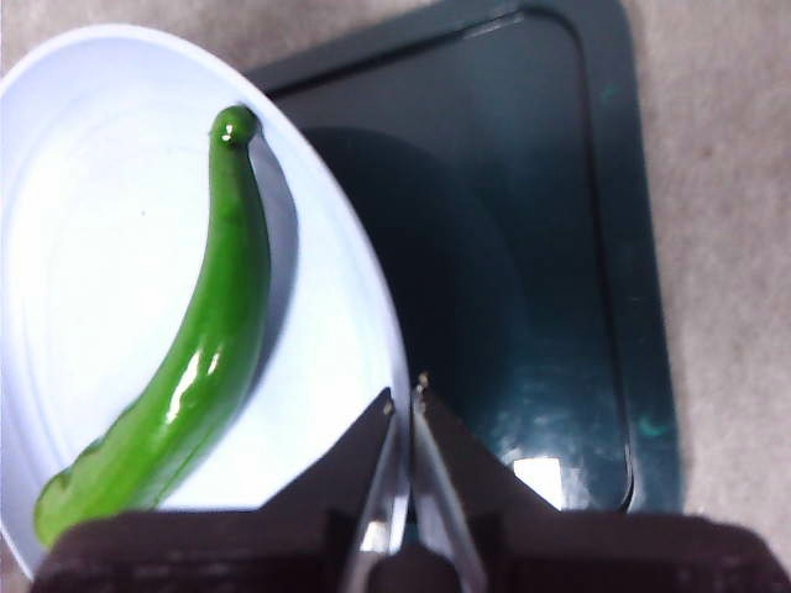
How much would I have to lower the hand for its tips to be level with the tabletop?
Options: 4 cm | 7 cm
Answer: 4 cm
